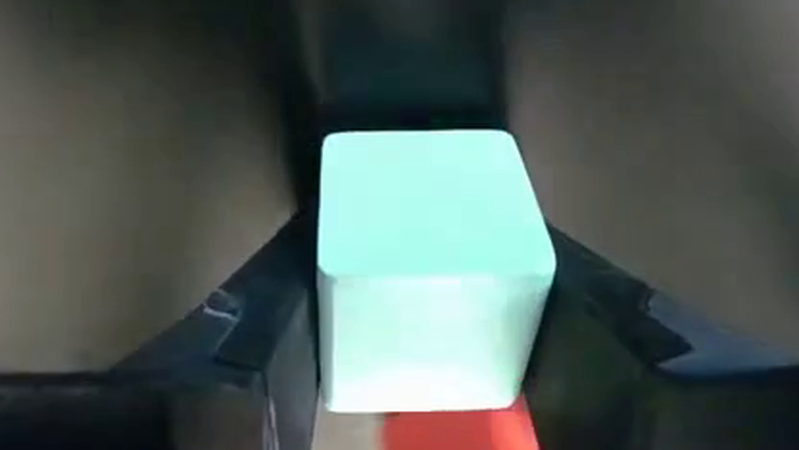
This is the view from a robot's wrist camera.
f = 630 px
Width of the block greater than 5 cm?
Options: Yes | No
No
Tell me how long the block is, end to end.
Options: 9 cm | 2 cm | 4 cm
4 cm
